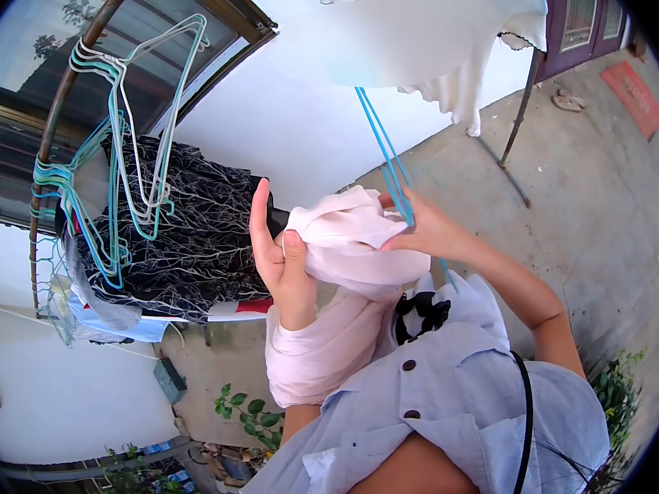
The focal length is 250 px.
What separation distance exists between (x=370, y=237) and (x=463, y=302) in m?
0.280

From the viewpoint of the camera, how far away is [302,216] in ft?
0.687

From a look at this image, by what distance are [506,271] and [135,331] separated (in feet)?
3.098

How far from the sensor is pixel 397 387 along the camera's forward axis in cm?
22.5

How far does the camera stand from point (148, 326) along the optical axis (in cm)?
61.4

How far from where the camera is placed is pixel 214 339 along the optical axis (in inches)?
74.26

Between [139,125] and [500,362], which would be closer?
[500,362]

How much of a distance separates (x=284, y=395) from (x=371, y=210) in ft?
0.940

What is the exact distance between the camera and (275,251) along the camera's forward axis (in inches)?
8.95

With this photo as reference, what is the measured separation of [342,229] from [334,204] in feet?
0.082

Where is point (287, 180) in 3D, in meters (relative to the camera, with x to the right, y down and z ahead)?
(-0.182, -0.288, 1.066)

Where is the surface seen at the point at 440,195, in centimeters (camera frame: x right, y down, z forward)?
(64.0, -29.3, 133.2)

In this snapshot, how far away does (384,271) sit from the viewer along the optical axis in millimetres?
357

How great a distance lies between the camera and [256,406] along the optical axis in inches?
32.68

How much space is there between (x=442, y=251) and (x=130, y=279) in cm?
50.5

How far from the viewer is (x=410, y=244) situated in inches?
11.29

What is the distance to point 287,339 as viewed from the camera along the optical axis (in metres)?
0.284

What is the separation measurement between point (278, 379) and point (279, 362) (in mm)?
39

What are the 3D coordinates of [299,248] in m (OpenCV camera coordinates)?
(-0.027, 0.001, 0.224)
